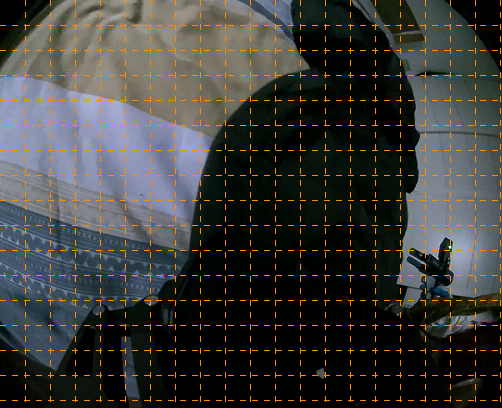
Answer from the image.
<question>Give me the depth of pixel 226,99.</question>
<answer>0.145 metres</answer>
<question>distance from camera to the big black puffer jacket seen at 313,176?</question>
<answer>0.159 metres</answer>
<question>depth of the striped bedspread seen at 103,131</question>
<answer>0.093 metres</answer>
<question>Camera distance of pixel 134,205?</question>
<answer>0.113 metres</answer>
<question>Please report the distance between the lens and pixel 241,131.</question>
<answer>0.135 metres</answer>
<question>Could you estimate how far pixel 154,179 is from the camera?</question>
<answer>0.120 metres</answer>
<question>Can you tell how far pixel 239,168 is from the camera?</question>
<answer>0.135 metres</answer>
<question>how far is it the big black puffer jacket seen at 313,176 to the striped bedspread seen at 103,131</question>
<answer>0.168 metres</answer>
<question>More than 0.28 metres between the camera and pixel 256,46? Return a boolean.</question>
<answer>false</answer>
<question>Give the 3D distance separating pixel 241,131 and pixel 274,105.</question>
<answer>0.041 metres</answer>
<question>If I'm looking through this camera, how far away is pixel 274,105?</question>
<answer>0.144 metres</answer>
